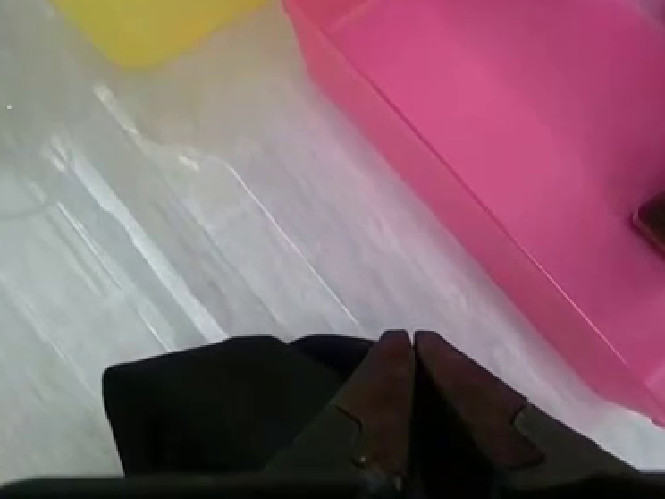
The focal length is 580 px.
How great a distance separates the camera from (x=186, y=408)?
0.215 meters

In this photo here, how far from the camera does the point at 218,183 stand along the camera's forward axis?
11.29 inches

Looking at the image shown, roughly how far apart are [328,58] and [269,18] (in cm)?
7.6

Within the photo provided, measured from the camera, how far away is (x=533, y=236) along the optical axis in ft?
0.925

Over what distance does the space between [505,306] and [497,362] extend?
26 millimetres

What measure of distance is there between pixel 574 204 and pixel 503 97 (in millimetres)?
66

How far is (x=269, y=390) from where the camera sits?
21.7 centimetres

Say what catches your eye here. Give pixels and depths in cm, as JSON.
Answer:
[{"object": "black cloth", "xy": [226, 399], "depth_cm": 21.5}]

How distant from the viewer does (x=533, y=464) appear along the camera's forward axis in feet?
0.192

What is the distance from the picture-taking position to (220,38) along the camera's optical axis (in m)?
0.305

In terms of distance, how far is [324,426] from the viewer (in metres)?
0.069

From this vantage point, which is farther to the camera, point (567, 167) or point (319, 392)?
point (567, 167)

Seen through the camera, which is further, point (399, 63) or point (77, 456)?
point (399, 63)

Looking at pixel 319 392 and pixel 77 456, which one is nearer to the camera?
pixel 319 392

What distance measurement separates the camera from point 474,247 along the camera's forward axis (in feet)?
0.868

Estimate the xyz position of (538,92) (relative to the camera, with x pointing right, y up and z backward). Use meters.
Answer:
(0.108, 0.082, -0.300)

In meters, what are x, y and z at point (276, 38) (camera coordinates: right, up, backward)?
(-0.029, 0.109, -0.306)

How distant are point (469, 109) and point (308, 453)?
0.262 m
